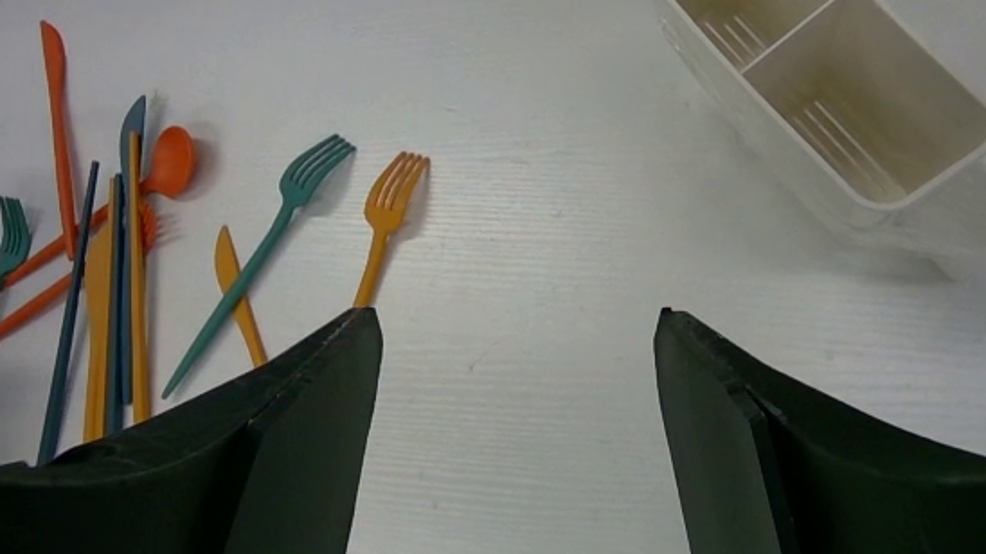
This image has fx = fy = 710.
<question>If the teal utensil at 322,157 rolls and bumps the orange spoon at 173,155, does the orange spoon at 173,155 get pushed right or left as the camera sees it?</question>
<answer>left</answer>
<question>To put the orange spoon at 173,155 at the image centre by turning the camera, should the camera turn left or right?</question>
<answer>left</answer>
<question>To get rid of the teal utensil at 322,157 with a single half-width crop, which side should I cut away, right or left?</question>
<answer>left</answer>
